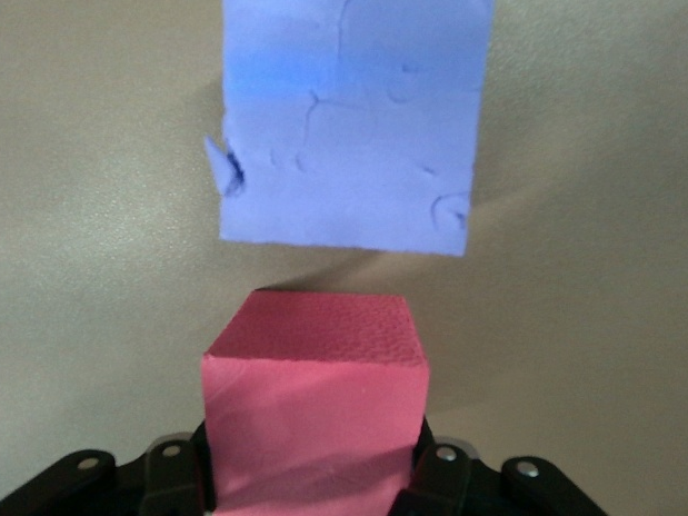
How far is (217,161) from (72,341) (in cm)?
12.4

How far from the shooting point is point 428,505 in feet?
0.28

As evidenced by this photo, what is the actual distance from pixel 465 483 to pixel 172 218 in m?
0.13

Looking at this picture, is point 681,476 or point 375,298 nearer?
point 375,298

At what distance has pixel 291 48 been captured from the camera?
0.10 m

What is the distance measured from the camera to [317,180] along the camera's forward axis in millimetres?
102

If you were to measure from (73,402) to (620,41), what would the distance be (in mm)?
253

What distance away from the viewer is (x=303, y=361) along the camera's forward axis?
11.3 centimetres

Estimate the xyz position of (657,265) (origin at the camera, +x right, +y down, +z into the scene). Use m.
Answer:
(0.122, 0.003, 0.165)

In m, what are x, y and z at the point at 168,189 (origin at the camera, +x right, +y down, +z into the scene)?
(-0.066, -0.025, 0.161)

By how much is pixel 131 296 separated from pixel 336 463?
105 mm

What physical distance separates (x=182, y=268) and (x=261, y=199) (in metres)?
0.08

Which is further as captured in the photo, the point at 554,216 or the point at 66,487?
the point at 554,216

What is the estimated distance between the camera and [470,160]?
10.0 centimetres

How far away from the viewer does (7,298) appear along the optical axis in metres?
0.17

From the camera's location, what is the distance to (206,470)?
0.397 ft

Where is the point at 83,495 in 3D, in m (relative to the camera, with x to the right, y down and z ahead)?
(-0.060, 0.055, 0.098)

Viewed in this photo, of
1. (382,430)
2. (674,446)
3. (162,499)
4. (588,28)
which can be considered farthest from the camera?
(674,446)

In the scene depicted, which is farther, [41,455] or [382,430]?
[41,455]

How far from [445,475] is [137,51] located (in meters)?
0.16

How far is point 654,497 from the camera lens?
19.0cm

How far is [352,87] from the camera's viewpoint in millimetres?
97

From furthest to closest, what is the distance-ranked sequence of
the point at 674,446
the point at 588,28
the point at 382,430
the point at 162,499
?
the point at 674,446, the point at 588,28, the point at 382,430, the point at 162,499
